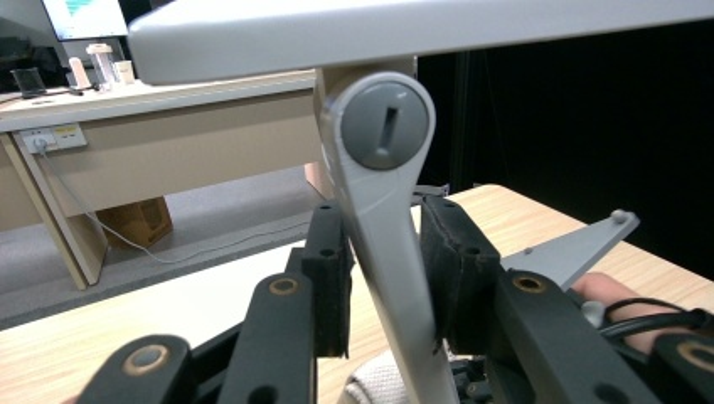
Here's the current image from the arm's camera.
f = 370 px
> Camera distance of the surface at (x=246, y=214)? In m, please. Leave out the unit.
2.047
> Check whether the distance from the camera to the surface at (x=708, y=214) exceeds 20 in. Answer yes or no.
Yes
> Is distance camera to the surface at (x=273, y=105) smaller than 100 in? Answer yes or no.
Yes
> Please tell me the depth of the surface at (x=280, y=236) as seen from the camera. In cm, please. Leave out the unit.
181.8
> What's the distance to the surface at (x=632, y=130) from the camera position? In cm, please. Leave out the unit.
104.2
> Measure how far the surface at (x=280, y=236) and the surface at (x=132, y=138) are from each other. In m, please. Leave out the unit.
0.765
